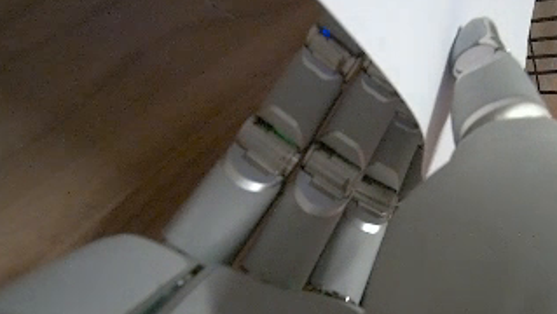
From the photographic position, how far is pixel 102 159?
0.147 metres

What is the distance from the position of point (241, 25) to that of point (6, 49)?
0.078 meters

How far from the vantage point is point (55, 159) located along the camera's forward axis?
140 millimetres

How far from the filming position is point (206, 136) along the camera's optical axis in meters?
0.169

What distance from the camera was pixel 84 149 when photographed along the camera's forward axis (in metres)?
0.144

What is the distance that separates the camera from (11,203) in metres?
0.134

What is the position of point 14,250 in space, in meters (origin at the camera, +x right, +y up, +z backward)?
(-0.073, -0.026, -0.134)

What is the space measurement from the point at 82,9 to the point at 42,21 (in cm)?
1.1

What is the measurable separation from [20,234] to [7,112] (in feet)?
0.106

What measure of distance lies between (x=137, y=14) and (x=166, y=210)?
0.207ft

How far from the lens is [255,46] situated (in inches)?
7.17

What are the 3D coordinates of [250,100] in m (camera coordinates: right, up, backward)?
(-0.010, 0.022, -0.181)

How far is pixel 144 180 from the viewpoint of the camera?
15.5 centimetres

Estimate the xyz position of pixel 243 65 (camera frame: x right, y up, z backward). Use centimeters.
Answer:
(-1.2, 3.5, -17.9)

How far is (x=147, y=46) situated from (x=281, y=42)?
0.059 metres

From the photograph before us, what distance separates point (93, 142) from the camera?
146 millimetres

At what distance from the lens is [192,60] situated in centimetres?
16.6

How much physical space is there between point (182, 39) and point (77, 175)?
0.187ft
